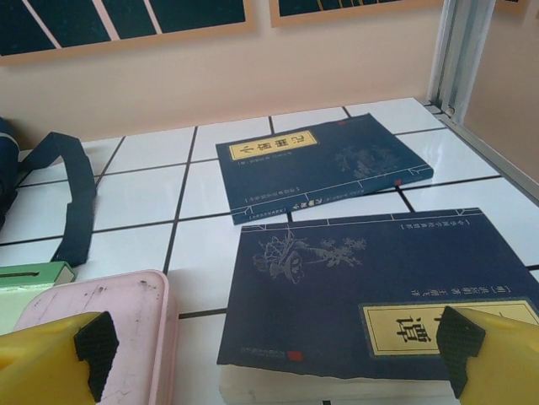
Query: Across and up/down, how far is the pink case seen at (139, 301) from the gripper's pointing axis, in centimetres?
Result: Left: 7.8 centimetres; down: 6.3 centimetres.
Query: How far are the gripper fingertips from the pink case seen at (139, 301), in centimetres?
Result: 12.8 centimetres.
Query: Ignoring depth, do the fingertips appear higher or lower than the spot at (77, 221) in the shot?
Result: Lower.
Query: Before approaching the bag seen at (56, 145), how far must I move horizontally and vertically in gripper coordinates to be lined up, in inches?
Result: Left: 9.8 inches; down: 1.4 inches.
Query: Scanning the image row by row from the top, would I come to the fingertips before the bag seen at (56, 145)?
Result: No.
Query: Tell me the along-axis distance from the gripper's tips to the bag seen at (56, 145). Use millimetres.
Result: 303 millimetres.
